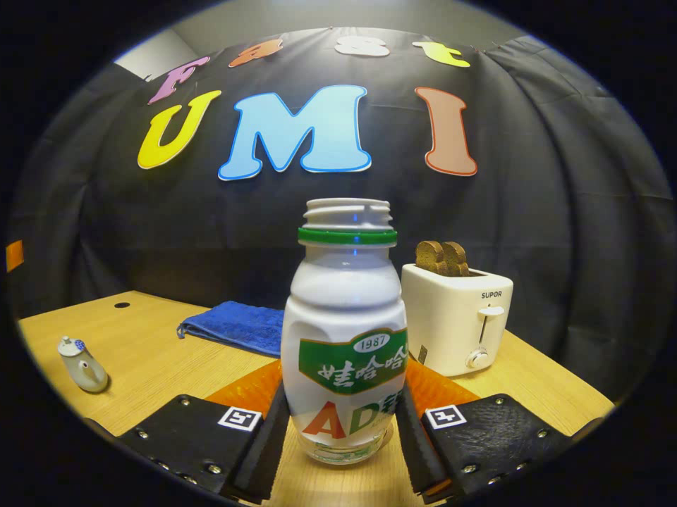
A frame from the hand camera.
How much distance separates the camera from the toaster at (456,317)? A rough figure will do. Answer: 0.23 meters or so.
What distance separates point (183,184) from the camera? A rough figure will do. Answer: Roughly 0.47 meters.
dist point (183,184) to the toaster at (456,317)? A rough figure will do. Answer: Looks like 0.68 meters.
